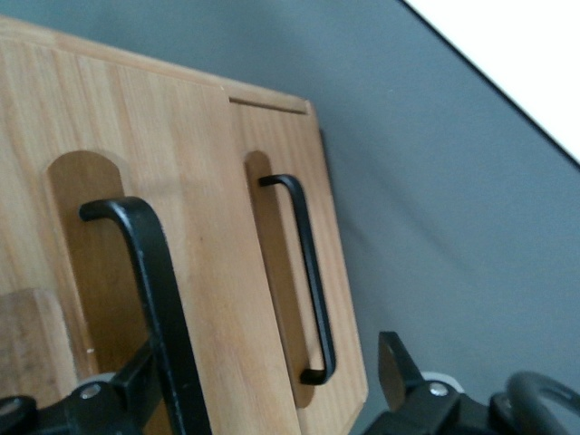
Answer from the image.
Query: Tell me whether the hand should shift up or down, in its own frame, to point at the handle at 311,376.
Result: Down.
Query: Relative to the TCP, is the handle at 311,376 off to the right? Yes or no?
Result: Yes.
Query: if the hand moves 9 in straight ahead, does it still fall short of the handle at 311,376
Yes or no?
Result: No.
